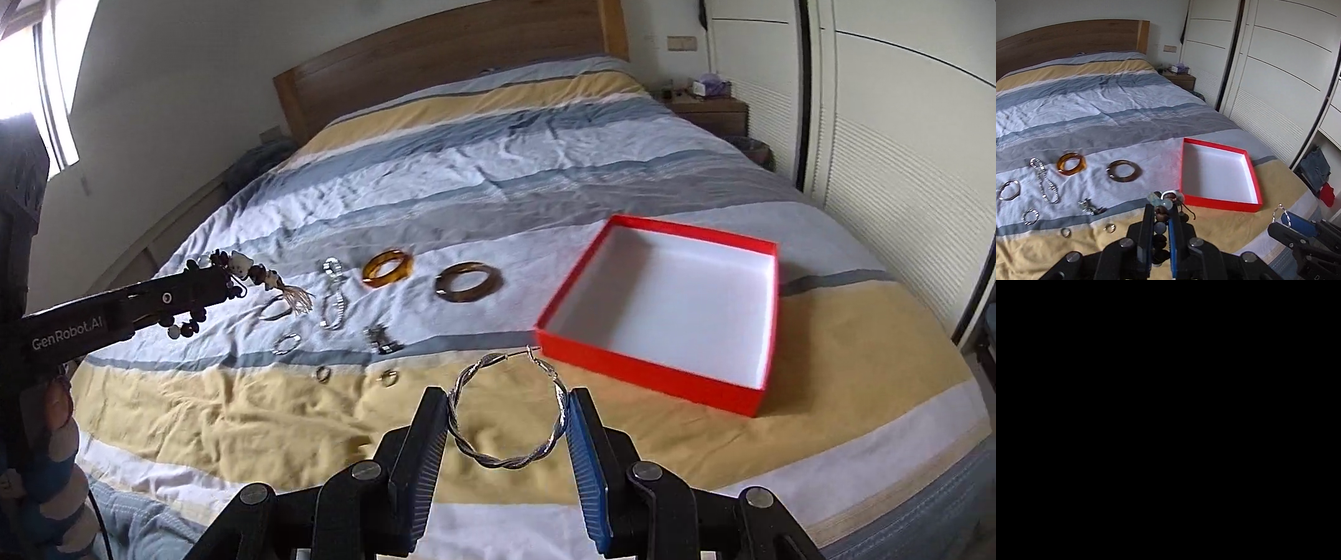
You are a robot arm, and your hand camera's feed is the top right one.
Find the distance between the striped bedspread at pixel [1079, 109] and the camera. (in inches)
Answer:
Roughly 27 in from the viewpoint.
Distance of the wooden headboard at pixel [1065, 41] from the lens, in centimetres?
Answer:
Somewhere near 127 cm.
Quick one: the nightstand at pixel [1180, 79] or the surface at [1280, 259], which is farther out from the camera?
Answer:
Looks like the nightstand at pixel [1180, 79].
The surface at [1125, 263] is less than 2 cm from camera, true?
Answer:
No.
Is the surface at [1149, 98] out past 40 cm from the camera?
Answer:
Yes.
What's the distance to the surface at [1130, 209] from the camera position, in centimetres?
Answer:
Around 33 cm.
